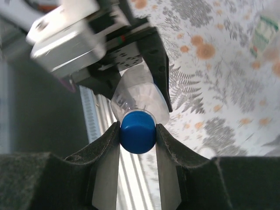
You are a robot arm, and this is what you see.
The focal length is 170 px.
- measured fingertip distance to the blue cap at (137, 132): 0.02 meters
